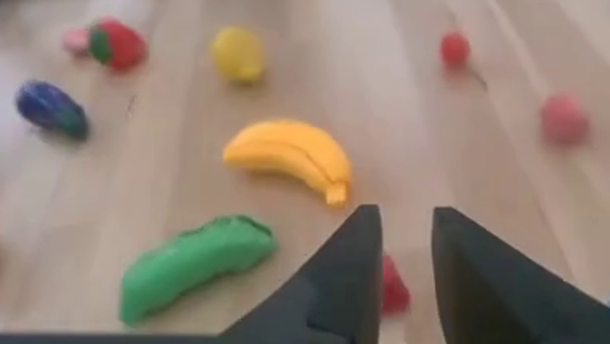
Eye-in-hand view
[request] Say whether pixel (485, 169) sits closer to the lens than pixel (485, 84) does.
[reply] Yes
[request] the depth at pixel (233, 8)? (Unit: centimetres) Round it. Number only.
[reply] 55
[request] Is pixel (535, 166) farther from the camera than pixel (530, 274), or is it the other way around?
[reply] pixel (535, 166)
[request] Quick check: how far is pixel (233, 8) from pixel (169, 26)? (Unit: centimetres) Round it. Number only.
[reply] 7
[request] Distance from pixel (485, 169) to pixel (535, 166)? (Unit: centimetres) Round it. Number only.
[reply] 3
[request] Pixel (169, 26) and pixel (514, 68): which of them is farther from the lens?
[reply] pixel (169, 26)
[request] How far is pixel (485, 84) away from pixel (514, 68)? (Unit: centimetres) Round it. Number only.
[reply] 3
